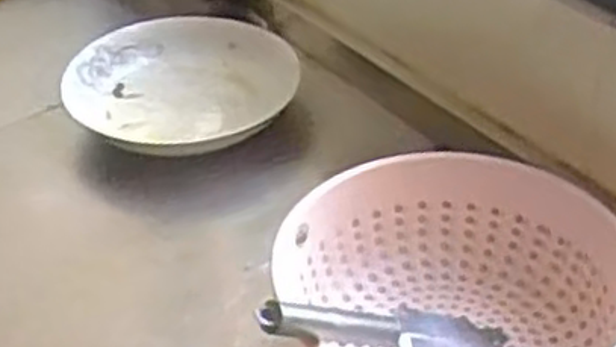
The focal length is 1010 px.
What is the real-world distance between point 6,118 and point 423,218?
38.1 centimetres

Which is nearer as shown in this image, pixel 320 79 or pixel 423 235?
pixel 423 235

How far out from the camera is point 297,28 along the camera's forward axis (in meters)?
0.96

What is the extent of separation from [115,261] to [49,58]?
291 millimetres

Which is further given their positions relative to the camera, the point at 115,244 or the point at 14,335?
the point at 115,244

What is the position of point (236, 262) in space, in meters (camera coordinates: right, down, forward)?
(-0.049, 0.062, 0.700)

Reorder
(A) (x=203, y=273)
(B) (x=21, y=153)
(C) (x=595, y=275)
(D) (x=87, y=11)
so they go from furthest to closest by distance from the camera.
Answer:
(D) (x=87, y=11)
(B) (x=21, y=153)
(A) (x=203, y=273)
(C) (x=595, y=275)

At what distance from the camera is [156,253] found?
71.5 cm

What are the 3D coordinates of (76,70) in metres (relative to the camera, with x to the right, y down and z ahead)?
(-0.194, -0.086, 0.841)

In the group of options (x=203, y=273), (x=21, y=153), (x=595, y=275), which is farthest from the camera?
(x=21, y=153)

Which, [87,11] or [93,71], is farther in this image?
[87,11]

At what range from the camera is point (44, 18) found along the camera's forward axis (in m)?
0.98

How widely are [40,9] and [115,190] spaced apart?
11.75 inches

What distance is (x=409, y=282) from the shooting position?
685 millimetres

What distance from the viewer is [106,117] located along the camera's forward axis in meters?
0.83

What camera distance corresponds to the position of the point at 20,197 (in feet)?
2.52

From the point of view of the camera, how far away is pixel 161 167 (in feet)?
2.64

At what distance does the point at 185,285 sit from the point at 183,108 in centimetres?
21.3

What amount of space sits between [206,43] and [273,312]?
0.45 meters

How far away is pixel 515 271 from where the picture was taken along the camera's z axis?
26.37 inches

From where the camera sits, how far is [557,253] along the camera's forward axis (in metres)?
0.65

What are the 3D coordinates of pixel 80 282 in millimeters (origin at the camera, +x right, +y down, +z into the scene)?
(-155, 74, 687)

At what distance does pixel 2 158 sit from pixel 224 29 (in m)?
0.24
